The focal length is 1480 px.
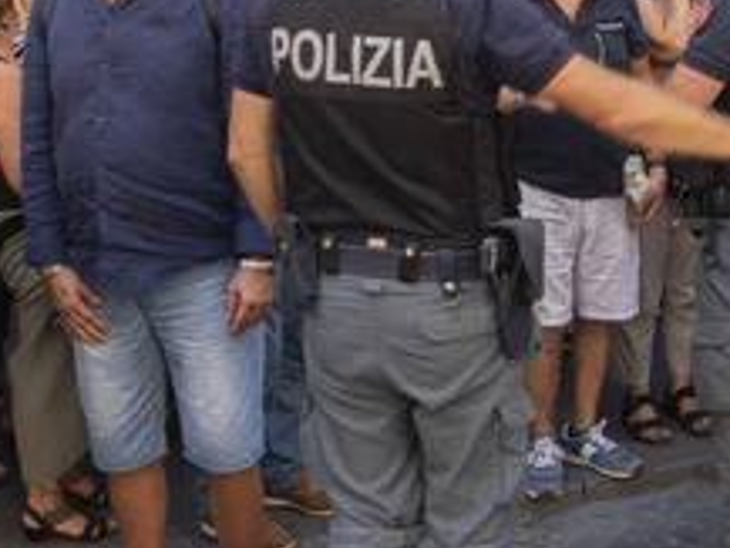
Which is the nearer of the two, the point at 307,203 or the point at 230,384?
the point at 307,203

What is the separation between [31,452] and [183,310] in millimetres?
1062

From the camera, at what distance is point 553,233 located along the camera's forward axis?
473 centimetres

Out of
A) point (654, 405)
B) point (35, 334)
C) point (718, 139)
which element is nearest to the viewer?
point (718, 139)

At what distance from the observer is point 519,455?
3244 mm

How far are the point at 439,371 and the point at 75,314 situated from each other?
3.44 feet

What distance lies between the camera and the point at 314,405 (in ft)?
10.8

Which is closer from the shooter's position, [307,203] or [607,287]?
[307,203]

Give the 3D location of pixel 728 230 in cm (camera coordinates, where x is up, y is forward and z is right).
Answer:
(11, 368, 92)

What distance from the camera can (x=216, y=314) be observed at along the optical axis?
374 cm

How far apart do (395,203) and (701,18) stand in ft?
3.49

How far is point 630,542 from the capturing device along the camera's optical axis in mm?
4531

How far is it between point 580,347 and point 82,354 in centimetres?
178

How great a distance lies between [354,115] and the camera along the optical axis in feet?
9.99

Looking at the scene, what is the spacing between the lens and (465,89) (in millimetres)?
2967

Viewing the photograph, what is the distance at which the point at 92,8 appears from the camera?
143 inches

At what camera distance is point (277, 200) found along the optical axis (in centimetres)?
351

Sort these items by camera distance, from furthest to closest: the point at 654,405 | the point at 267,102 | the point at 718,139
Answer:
1. the point at 654,405
2. the point at 267,102
3. the point at 718,139

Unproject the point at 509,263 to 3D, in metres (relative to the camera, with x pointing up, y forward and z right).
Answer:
(0.02, 3.09, 0.30)

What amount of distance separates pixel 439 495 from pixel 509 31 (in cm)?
102

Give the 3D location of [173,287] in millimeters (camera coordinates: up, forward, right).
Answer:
(-29, 3720, -454)

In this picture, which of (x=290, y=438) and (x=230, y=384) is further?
(x=290, y=438)

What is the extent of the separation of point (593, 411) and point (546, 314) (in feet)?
1.47
